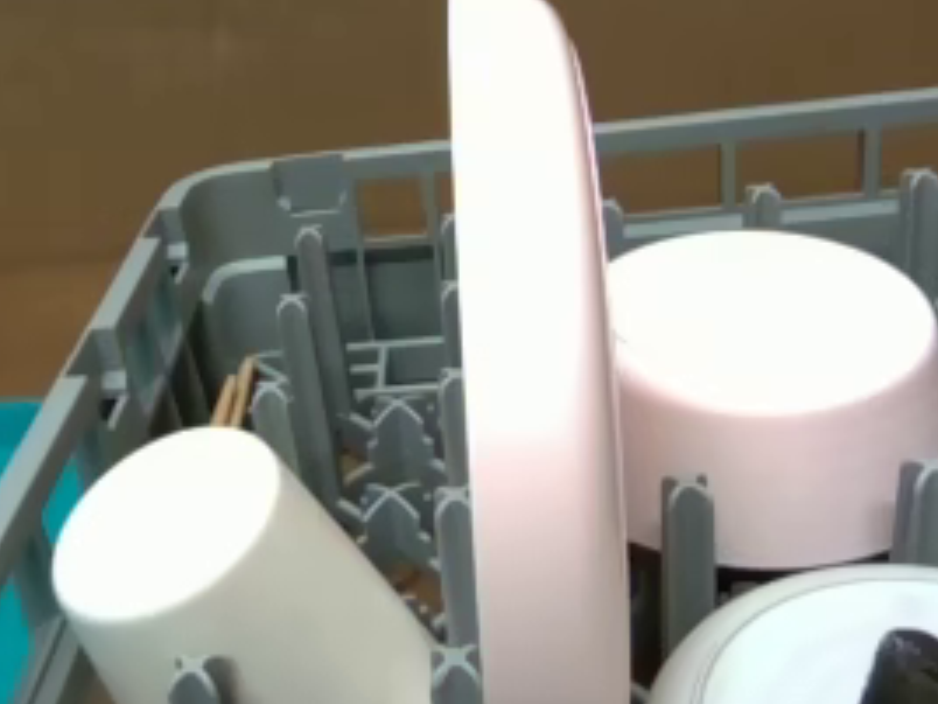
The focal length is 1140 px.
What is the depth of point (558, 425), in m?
0.16
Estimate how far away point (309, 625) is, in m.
0.24
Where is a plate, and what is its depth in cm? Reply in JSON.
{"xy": [533, 418], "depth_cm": 16.1}
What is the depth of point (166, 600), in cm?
23.2
